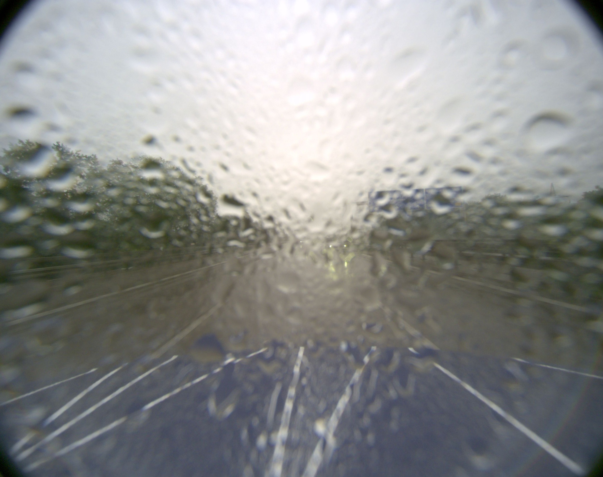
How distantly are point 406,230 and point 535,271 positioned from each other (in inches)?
2433

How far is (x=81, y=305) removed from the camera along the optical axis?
594cm

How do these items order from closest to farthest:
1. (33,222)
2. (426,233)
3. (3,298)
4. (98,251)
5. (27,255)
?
(3,298)
(27,255)
(33,222)
(98,251)
(426,233)

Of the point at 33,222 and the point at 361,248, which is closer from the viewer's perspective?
the point at 361,248

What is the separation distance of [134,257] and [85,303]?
28.8 ft

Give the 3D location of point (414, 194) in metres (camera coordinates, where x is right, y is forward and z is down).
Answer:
(19.73, 37.49, -8.12)

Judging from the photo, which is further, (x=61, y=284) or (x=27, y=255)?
(x=27, y=255)

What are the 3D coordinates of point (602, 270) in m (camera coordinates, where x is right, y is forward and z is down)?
(7.49, 5.29, 0.75)

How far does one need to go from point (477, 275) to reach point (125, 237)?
47.8m

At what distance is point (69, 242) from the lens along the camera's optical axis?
38906mm

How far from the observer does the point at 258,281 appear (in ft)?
28.2

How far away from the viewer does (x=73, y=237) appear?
106 ft

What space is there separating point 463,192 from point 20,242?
67.8m

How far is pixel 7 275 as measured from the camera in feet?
25.6

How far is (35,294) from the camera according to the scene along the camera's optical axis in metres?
7.31

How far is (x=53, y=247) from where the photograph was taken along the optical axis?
103ft

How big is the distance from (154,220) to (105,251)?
12.1 metres

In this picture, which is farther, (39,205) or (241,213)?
(241,213)

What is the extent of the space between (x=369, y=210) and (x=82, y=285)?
36.3 m

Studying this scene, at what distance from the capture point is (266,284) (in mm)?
7745

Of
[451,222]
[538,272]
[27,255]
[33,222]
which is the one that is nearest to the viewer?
[538,272]

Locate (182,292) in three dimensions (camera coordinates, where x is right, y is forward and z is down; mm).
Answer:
(-4055, 7178, 1743)

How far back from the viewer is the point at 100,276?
1089cm
